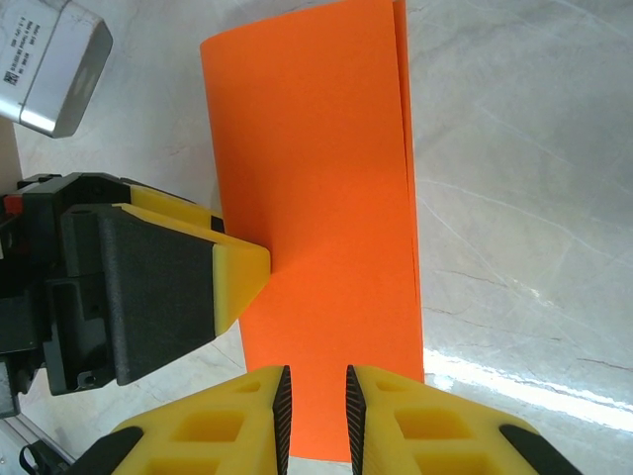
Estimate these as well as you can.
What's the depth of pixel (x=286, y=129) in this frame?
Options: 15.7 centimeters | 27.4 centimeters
15.7 centimeters
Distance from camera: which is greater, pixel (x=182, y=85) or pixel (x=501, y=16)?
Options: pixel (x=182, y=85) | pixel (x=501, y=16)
pixel (x=182, y=85)
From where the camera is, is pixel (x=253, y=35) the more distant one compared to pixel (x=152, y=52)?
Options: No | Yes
No
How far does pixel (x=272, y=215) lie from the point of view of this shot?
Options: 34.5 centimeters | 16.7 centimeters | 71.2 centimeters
16.7 centimeters
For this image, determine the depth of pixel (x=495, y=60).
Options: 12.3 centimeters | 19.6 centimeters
12.3 centimeters
